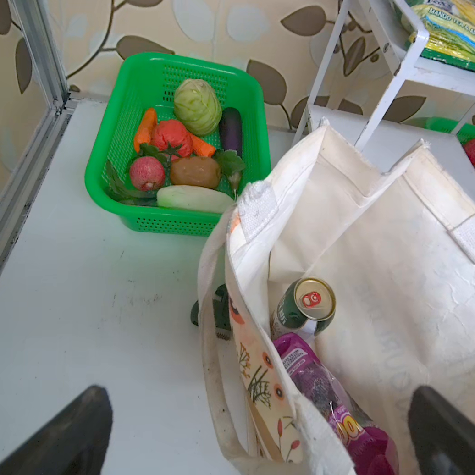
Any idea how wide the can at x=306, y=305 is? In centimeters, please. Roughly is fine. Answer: 7 centimeters.
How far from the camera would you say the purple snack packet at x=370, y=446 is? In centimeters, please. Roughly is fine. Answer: 25 centimeters.
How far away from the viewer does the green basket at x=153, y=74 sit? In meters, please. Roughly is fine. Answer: 0.61 meters.
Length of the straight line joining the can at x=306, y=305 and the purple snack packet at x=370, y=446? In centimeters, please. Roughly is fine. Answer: 15 centimeters.
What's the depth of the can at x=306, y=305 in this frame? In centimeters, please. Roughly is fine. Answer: 37 centimeters.
